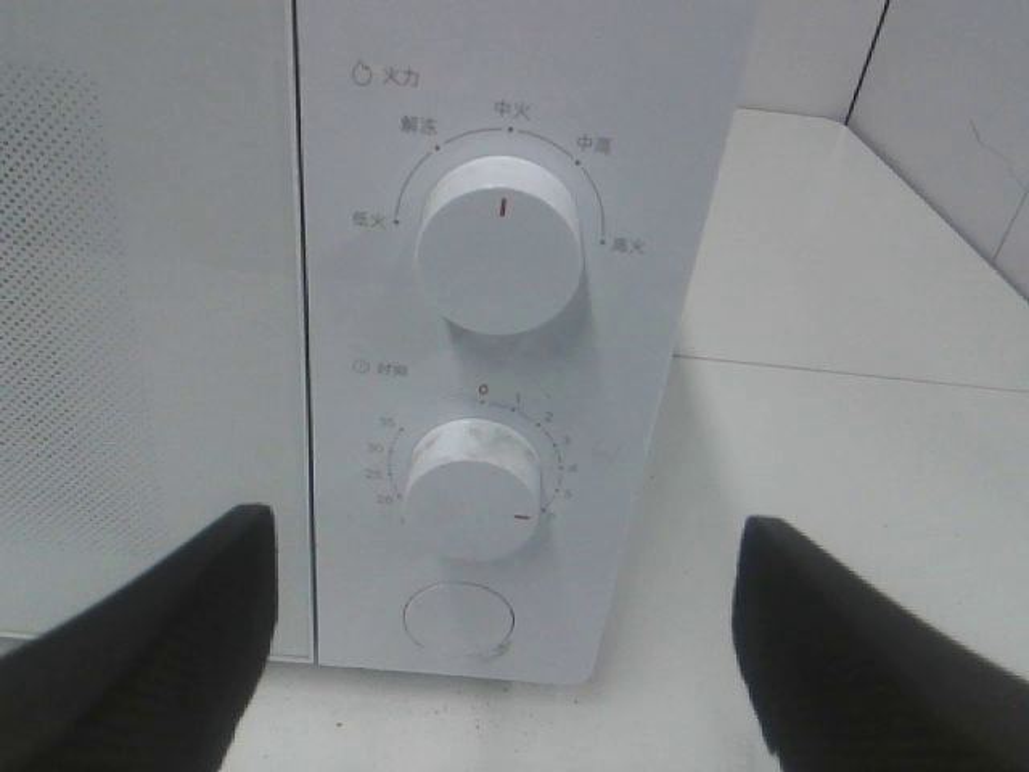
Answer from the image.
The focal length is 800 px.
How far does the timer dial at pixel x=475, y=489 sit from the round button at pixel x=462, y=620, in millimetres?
71 mm.
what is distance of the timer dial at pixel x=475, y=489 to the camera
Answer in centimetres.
20.4 cm.
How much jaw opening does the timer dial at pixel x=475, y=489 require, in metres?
0.035 m.
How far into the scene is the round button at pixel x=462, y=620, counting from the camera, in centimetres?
25.4 cm.
